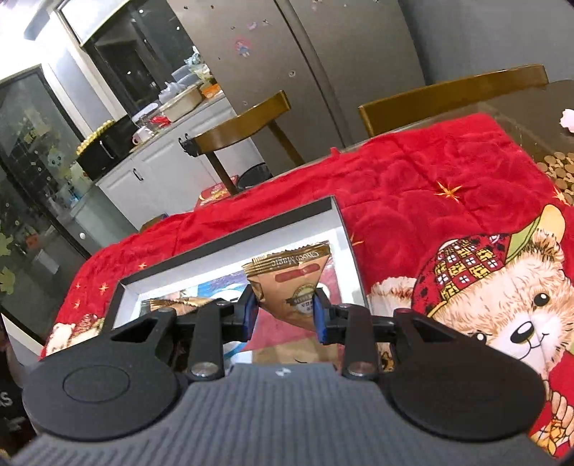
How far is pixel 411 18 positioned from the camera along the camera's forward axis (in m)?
0.859

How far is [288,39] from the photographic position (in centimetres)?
94.0

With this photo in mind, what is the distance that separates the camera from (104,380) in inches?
1.68

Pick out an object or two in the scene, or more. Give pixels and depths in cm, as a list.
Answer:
- red blanket (412,186): 26.7 cm

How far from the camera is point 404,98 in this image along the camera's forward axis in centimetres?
43.2

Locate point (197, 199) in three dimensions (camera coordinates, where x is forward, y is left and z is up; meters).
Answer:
(1.814, 0.606, 0.199)

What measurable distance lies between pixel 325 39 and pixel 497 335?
1196mm

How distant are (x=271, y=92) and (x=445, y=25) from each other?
2.738ft

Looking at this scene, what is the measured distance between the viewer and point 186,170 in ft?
5.696

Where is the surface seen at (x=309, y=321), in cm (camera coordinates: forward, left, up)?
(13.1, -1.3, -4.8)

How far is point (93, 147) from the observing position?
1.551 metres

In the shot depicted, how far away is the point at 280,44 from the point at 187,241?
99.1cm

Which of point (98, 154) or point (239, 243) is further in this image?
point (98, 154)

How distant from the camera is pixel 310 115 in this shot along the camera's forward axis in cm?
117.6

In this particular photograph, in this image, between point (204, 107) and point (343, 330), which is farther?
point (204, 107)

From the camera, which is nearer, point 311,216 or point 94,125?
point 311,216

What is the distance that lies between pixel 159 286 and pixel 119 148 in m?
1.774

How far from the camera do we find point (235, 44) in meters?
0.943
